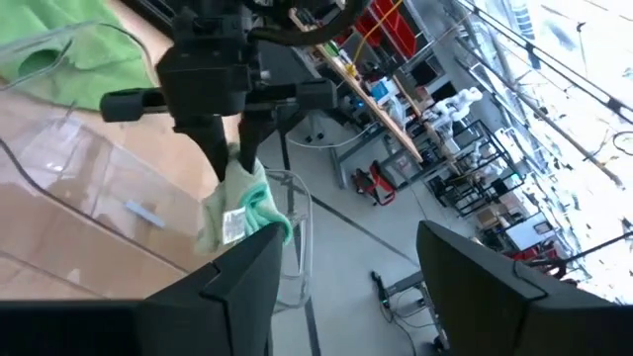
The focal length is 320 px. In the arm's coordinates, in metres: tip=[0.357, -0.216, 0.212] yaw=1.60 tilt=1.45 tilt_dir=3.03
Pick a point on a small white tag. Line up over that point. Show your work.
Small white tag: at (233, 217)
Spot straight below the gripper: below the image
Error right in the image ≈ 0.014 m
Error up in the image ≈ 0.128 m
Image right, in the arm's axes = (cos(yaw), sin(yaw)) = (cos(1.60), sin(1.60)) = (-0.029, 1.000)
Image up, in the arm's axes = (-sin(yaw), cos(yaw)) = (-1.000, -0.029)
Move = error right * image right + error up * image up = 0.014 * (-0.029, 1.000) + 0.128 * (-1.000, -0.029) = (-0.128, 0.010) m
Target = tip + move = (0.357, -0.216) + (-0.128, 0.010) = (0.229, -0.206) m
Distance to move = sqrt((-0.128)^2 + 0.010^2) = 0.128 m
Lined up already (within 0.02 m)? 0.128 >= 0.02, so no
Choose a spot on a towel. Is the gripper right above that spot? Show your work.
Towel: at (102, 68)
Spot straight below the gripper: below the image
Error right in the image ≈ -0.168 m
Error up in the image ≈ 0.285 m
Image right, in the arm's axes = (cos(yaw), sin(yaw)) = (cos(1.60), sin(1.60)) = (-0.029, 1.000)
Image up, in the arm's axes = (-sin(yaw), cos(yaw)) = (-1.000, -0.029)
Move = error right * image right + error up * image up = -0.168 * (-0.029, 1.000) + 0.285 * (-1.000, -0.029) = (-0.280, -0.176) m
Target = tip + move = (0.357, -0.216) + (-0.280, -0.176) = (0.077, -0.392) m
Distance to move = sqrt((-0.280)^2 + (-0.176)^2) = 0.331 m
Lined up (within 0.02 m)? 0.331 >= 0.02, so no
